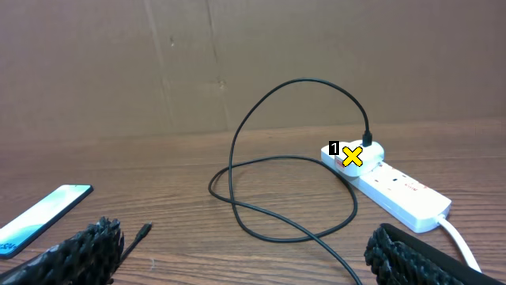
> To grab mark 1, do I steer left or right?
right
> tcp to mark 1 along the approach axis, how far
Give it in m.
0.27 m
